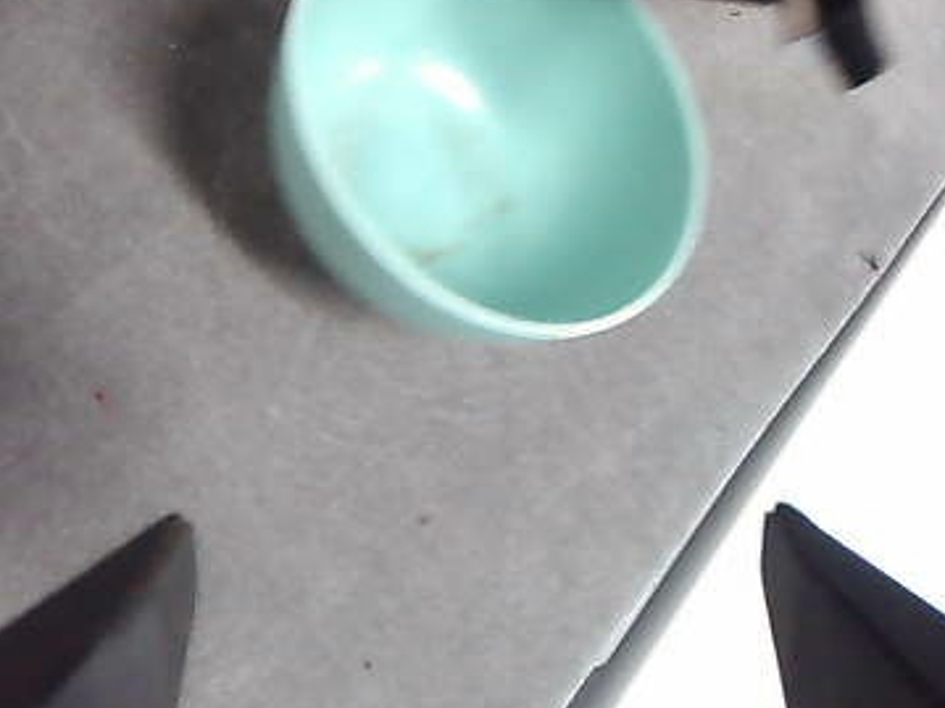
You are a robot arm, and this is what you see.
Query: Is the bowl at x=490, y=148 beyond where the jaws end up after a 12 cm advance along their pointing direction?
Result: Yes.
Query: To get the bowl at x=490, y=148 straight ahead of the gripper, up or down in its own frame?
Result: Down.
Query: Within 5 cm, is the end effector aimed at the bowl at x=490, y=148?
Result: Yes.
